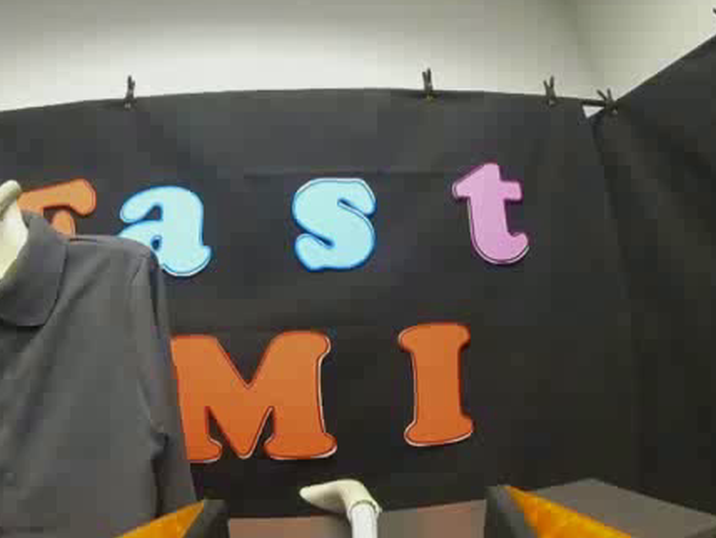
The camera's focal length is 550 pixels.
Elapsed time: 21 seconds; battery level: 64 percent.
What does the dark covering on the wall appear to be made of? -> The dark covering appears to be made of fabric.
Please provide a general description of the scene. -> A dark grey collared garment is visible on the left, in front of a black backdrop held up by clips. Large orange, light blue and pink letters are mounted on the backdrop in two rows. At the bottom, a pale, curved object stands between two gripper fingers with orange surfaces.
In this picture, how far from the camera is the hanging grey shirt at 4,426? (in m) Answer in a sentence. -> The depth at the hanging grey shirt at 4,426 is 0.48 m.
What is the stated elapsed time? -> The stated elapsed time is 21 seconds.
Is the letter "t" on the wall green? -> No, the letter "t" is pink or purple rather than green.
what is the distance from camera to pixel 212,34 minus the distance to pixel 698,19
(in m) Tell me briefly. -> The extra depth of pixel 212,34 over pixel 698,19 is 0.41 m.
